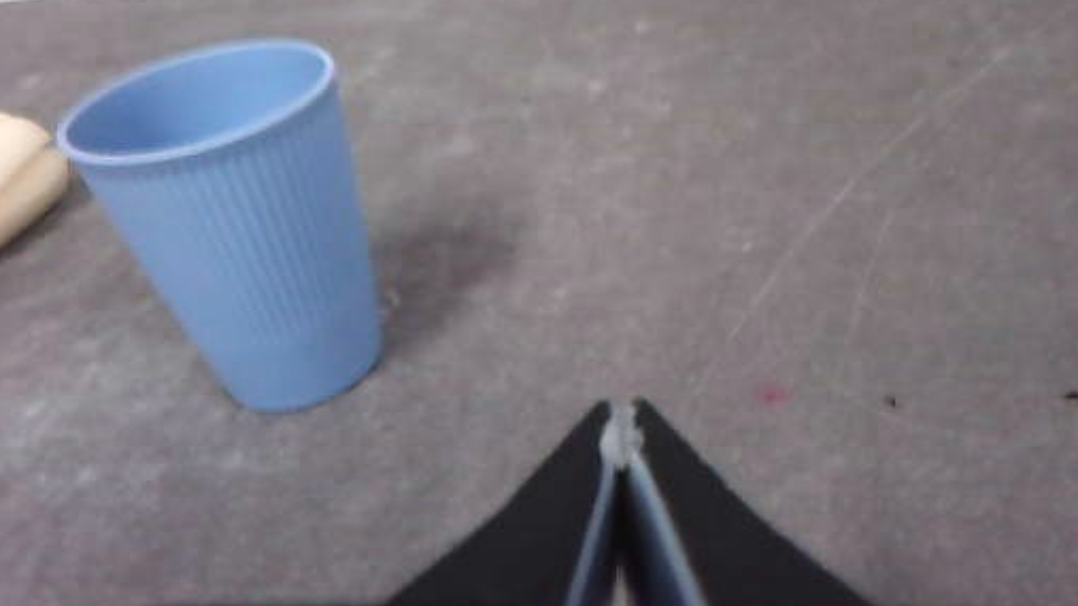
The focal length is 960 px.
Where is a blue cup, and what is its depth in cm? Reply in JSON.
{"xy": [211, 152], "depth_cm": 26.7}
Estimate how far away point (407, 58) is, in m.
0.594
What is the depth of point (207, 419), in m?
0.333
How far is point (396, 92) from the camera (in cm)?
55.2
